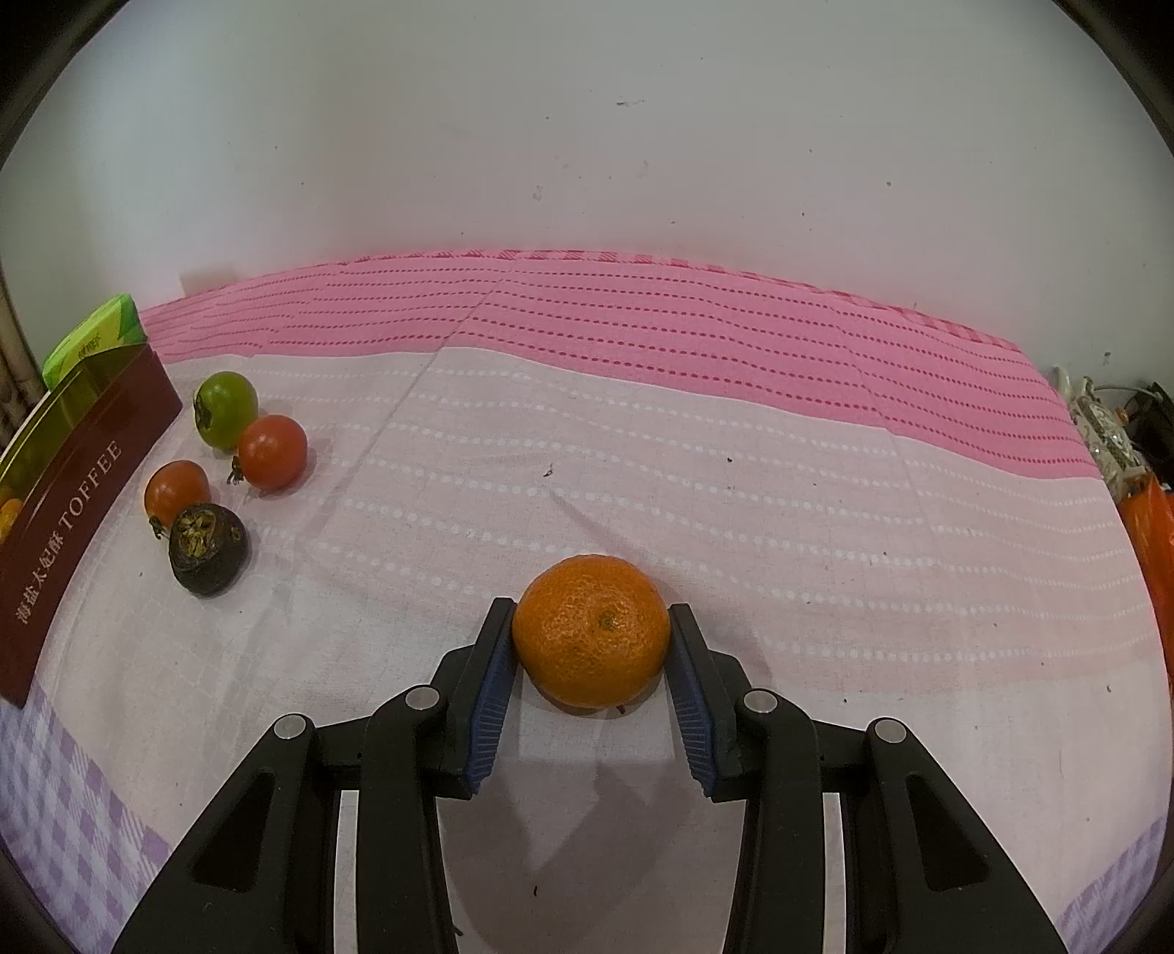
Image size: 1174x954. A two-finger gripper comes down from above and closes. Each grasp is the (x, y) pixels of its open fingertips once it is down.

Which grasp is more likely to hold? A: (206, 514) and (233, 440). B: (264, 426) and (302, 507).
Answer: B

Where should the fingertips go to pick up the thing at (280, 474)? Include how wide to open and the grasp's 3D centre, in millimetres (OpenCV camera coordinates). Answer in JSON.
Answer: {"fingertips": [[258, 517], [309, 420]], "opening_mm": 54, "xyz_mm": [-126, -13, 156]}

